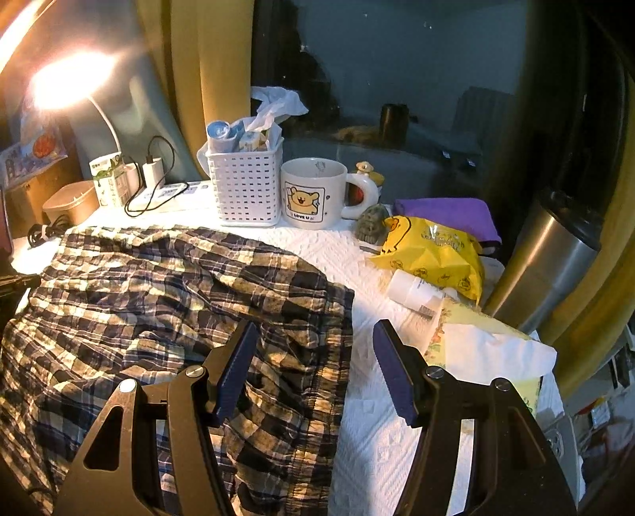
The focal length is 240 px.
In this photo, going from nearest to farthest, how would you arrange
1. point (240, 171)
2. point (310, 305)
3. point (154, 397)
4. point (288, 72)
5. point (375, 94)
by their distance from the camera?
point (154, 397) < point (310, 305) < point (240, 171) < point (288, 72) < point (375, 94)

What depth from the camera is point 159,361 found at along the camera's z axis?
15.6 cm

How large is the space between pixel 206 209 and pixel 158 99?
21.7cm

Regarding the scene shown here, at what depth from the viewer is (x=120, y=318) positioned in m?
0.18

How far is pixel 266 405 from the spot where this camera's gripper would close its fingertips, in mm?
72

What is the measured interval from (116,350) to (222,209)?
242 mm

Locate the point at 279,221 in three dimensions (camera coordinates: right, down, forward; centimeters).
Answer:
(-5.1, -5.6, 36.4)

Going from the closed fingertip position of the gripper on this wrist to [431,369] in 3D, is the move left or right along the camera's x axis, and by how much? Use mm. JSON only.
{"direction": "right", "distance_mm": 41}

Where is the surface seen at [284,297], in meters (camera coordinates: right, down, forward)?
(-0.022, 0.030, 0.190)

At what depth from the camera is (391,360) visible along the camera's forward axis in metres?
0.09

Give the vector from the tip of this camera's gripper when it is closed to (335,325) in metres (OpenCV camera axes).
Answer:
(0.016, 0.014, 0.052)

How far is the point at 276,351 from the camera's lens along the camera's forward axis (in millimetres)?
174

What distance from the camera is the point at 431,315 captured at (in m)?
0.22

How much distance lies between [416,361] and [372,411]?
0.12m

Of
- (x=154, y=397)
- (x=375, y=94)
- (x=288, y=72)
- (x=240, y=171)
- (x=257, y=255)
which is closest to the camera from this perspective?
(x=154, y=397)

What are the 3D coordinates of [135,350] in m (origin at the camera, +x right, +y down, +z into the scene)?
(-0.149, 0.077, 0.155)

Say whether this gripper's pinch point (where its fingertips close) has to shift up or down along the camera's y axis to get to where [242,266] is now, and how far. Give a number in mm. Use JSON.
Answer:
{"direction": "up", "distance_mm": 30}

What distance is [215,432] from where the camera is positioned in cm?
12.9

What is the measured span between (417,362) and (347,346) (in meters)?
0.10

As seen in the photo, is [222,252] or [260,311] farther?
[222,252]

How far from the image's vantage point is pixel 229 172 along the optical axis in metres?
0.30

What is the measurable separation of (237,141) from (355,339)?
26.9 centimetres

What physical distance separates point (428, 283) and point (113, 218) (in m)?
0.54

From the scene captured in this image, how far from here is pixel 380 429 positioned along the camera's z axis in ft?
0.50

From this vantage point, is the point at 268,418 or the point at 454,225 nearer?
the point at 268,418

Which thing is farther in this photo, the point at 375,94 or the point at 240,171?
the point at 375,94

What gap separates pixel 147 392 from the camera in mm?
62
